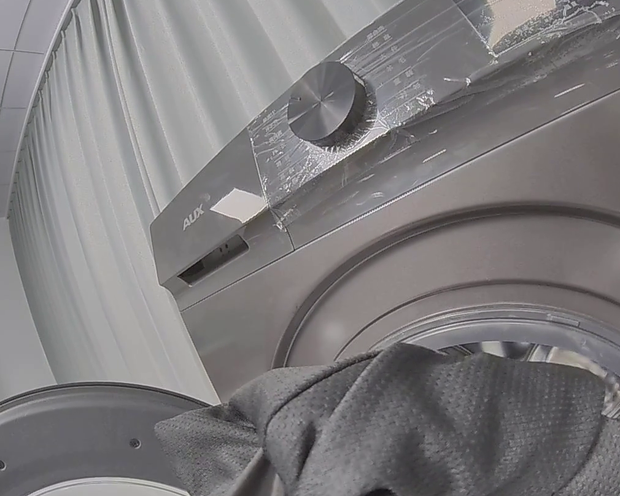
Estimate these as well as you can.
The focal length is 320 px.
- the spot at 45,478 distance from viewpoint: 182mm.
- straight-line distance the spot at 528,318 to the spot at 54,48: 2920mm.
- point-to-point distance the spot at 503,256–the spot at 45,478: 401mm.
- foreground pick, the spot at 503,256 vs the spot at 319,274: The spot at 503,256.
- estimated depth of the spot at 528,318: 179mm.
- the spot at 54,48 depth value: 1700mm.
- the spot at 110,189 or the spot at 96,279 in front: The spot at 110,189.
